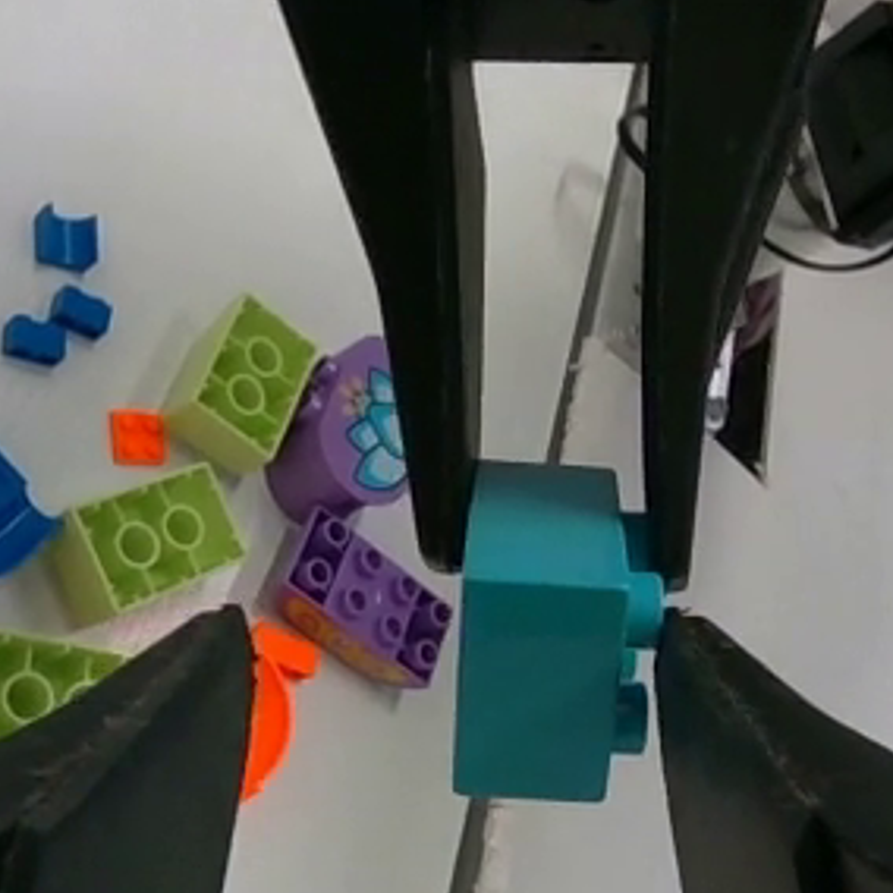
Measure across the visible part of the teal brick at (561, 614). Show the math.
Physical span ≈ 4.2 cm
Edges: (550, 801), (570, 465)
Span in pixels = sqrt((570 - 550)^2 + (801 - 465)^2) = 337 px
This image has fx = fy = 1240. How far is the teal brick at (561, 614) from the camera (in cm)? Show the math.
Distance from the camera = focal length * physical span / span in pixels = 1240 * 4.2 / 337 = 15.5 cm
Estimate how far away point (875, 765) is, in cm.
9.5
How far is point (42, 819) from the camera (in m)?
0.087
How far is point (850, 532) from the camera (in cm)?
66.3
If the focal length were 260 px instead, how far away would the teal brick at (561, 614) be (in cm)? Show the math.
Distance from the camera = focal length * physical span / span in pixels = 260 * 4.2 / 337 = 3.2 cm
